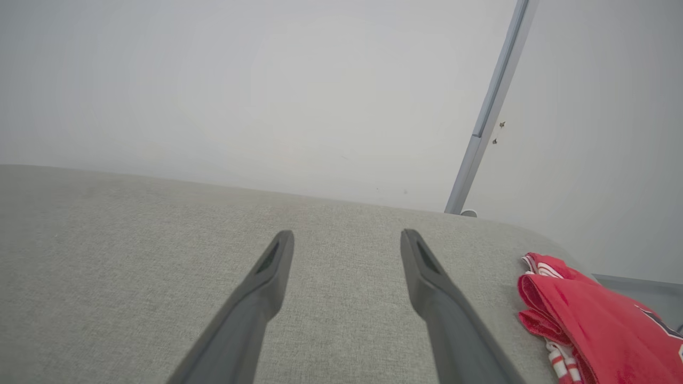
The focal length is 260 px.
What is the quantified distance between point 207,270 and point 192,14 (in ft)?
1.52

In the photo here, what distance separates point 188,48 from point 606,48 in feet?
2.69

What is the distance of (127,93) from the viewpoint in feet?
1.77

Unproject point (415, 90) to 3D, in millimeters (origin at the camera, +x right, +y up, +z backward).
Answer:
(147, 199, -524)

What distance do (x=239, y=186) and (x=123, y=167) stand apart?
274mm

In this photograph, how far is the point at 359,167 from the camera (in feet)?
1.98

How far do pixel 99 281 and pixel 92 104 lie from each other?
1.683 ft

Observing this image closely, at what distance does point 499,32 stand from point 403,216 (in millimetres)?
383

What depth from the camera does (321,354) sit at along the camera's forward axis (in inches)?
8.30

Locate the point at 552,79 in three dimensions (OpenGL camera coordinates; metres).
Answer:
(0.437, 0.231, -0.537)

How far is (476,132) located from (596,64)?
0.26 meters

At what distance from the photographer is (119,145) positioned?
0.59 metres

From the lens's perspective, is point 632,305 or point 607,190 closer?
point 632,305

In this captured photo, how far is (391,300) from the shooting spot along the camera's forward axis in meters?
0.26

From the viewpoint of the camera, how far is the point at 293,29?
47.7 centimetres

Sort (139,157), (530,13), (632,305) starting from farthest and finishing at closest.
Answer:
1. (139,157)
2. (530,13)
3. (632,305)

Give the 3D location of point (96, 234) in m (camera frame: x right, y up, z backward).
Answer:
(-0.281, -0.049, -0.299)

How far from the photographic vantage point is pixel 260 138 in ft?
1.90

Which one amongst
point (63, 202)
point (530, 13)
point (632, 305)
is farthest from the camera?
point (530, 13)

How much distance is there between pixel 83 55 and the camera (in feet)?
1.66

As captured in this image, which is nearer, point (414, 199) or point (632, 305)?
point (632, 305)

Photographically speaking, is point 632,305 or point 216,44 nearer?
point 632,305

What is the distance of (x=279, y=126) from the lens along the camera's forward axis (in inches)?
22.22
